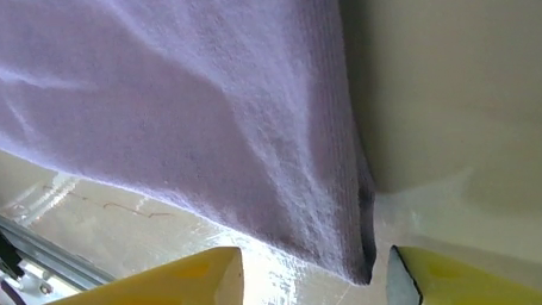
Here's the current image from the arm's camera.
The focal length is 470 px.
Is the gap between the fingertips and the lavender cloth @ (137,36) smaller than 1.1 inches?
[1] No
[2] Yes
1
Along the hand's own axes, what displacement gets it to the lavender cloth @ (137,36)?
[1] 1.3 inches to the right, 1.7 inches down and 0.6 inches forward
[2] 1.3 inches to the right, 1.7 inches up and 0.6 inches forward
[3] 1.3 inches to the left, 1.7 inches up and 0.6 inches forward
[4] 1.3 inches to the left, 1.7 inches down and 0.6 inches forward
3
